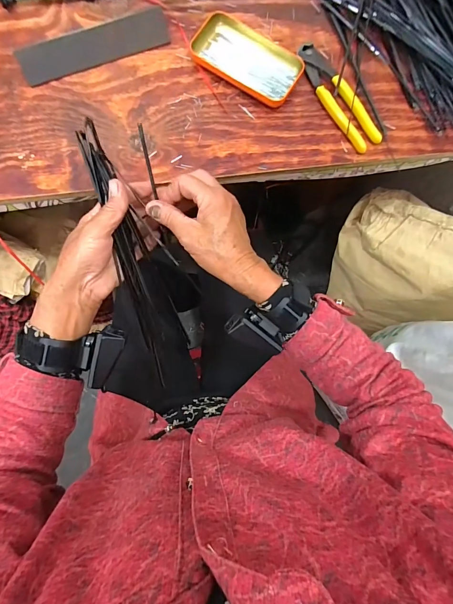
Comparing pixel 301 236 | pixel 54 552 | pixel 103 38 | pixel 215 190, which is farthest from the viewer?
pixel 301 236

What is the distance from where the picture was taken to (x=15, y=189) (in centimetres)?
39.8

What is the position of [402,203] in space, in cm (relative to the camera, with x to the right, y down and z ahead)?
(35.1, -19.5, 63.4)

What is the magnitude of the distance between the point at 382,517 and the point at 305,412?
1.130 ft

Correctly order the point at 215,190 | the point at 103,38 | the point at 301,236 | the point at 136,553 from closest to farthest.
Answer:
the point at 136,553, the point at 215,190, the point at 103,38, the point at 301,236

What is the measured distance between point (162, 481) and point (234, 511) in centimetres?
7.3

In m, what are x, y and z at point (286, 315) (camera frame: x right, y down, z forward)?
(0.062, 0.014, 0.326)

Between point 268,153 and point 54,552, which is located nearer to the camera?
point 54,552

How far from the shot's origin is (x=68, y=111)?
0.421m

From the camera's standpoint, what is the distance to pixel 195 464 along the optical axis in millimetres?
274

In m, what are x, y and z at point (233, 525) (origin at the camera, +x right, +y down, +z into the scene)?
(0.005, 0.143, 0.203)

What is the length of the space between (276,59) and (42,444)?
566 mm

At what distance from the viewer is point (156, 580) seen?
0.564 ft

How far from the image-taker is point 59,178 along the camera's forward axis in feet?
1.334

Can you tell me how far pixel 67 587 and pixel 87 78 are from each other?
1.766ft

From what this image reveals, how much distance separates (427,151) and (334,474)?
17.68 inches

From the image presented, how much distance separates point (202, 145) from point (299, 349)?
29.4 centimetres

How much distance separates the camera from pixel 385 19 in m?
0.458

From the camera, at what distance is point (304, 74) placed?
44.3 centimetres

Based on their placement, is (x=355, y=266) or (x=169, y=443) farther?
(x=355, y=266)

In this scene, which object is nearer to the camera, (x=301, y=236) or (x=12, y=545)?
(x=12, y=545)

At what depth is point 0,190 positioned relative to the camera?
396 millimetres

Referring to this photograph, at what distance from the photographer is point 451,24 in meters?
0.444
